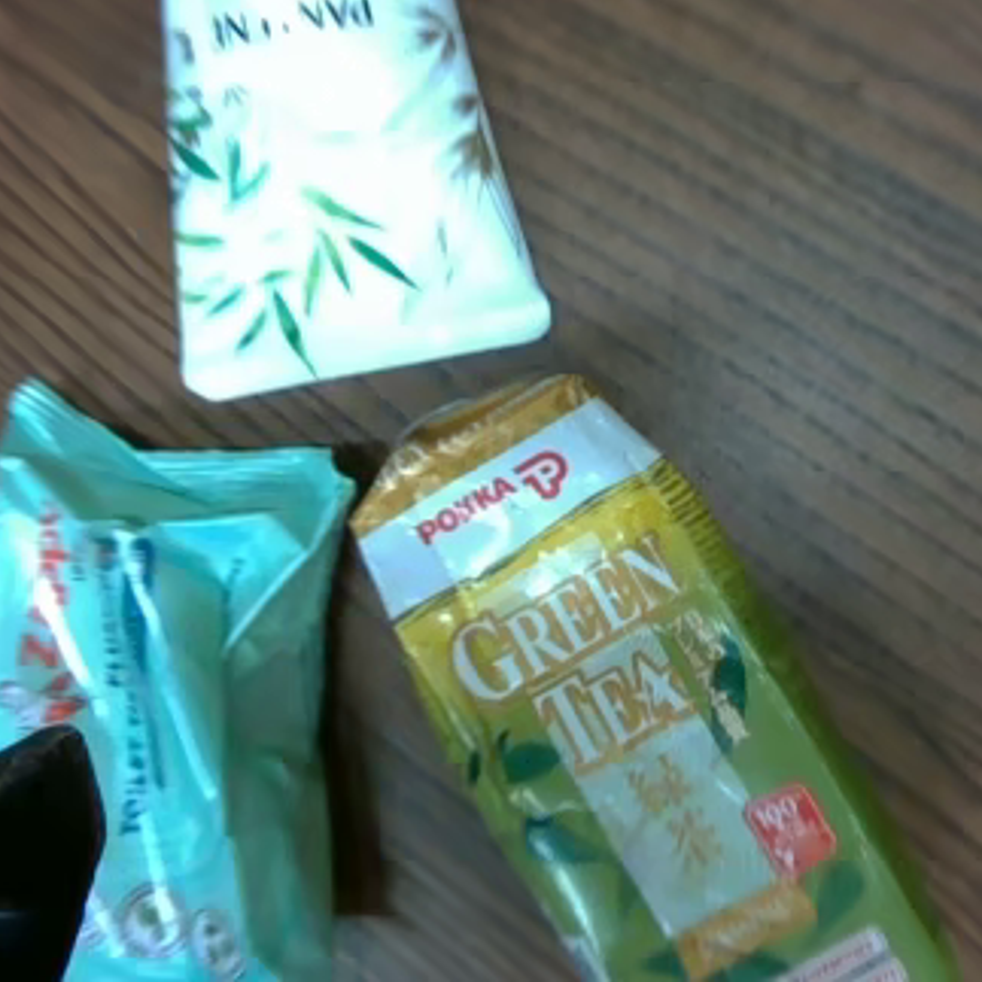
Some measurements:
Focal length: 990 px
Pushed sideways the long way to the frame's border, which border does the yellow Pokka green tea packet near <685, 819> hit, right or left?
A. right
B. left
-> B
Suppose the camera were aimed squarely at the yellow Pokka green tea packet near <685, 819>. Which way, right or left, should it pan to center the teal wipes packet near <159, 551>?
A. left
B. right
-> A
If the teal wipes packet near <159, 551> and the white toothpaste tube were both pushed leftward across the camera's view, which of the teal wipes packet near <159, 551> or the white toothpaste tube would be in the lead?
A. the teal wipes packet
B. the white toothpaste tube
-> A
If you crop this photo a little at a time from the bottom edge, which of the white toothpaste tube or the yellow Pokka green tea packet near <685, 819> gets cut off first?
A. the yellow Pokka green tea packet
B. the white toothpaste tube
-> A
Looking through the wrist camera, on which side of the gripper would you find the white toothpaste tube: left or right?
A. right
B. left
-> B
